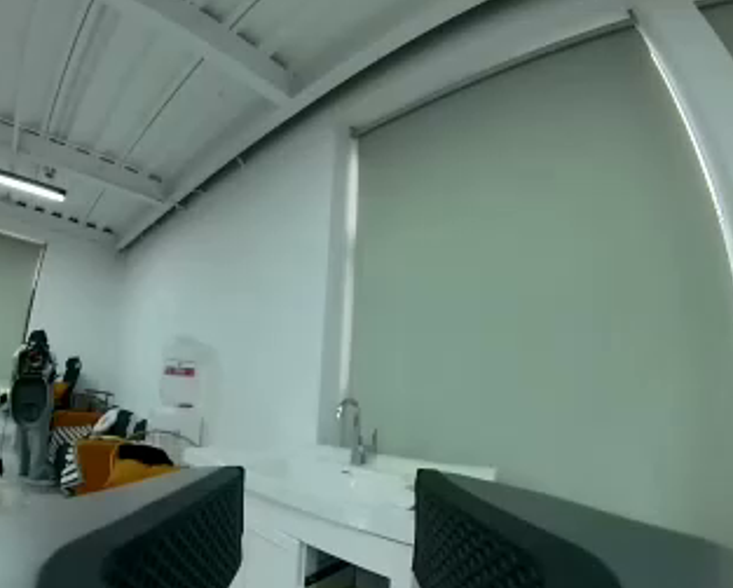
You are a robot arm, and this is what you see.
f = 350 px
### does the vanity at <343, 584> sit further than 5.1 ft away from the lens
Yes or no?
no

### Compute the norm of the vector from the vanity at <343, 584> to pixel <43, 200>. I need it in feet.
about 15.5 ft

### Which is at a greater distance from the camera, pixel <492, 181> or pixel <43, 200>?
pixel <43, 200>

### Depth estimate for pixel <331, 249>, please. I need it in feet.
about 5.6 ft

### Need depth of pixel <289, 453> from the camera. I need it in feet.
about 4.5 ft

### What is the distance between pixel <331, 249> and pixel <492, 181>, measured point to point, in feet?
about 2.6 ft

